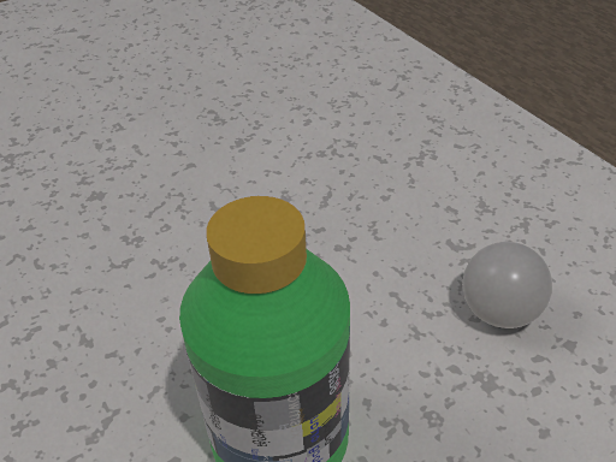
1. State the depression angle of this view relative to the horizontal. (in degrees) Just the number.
43
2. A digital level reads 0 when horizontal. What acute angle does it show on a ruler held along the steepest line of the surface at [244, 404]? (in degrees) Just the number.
90
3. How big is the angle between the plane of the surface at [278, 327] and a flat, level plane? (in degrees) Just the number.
56
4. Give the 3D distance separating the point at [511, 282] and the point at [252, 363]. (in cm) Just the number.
13.8
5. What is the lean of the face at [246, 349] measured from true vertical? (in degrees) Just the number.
34
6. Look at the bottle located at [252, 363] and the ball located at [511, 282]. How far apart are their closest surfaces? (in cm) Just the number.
7.2
